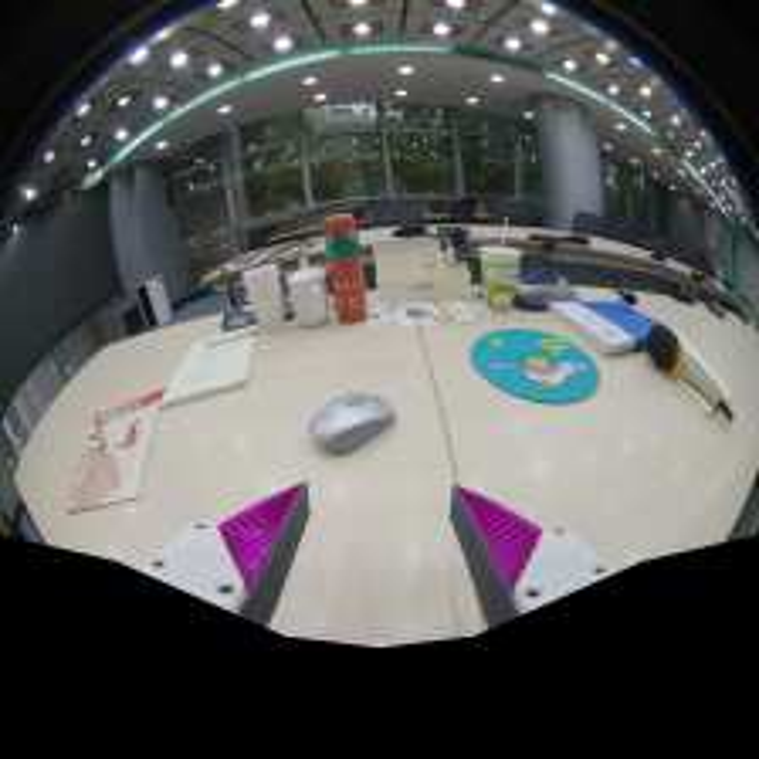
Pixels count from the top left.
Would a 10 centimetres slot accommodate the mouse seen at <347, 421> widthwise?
Yes
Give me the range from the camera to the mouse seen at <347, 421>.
31.0 centimetres
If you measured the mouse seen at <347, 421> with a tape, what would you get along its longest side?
8.9 centimetres
